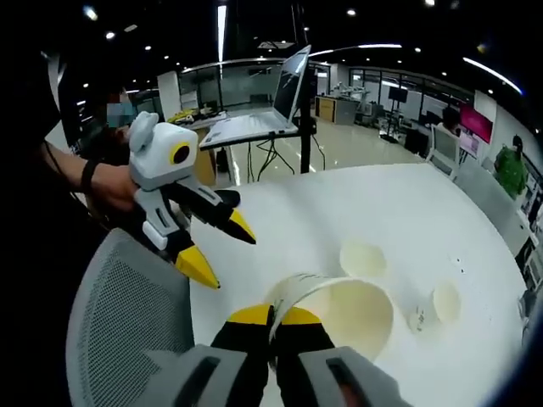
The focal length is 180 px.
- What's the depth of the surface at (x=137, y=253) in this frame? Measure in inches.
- Close to 8.9 inches.
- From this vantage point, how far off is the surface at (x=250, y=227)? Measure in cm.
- It's 38.6 centimeters away.
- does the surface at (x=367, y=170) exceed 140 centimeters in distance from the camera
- no
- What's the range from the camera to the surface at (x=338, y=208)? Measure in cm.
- 42.7 centimeters or so.
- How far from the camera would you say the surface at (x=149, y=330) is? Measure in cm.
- Its depth is about 17.1 centimeters.
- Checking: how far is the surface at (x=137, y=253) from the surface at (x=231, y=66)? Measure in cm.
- Around 603.4 centimeters.
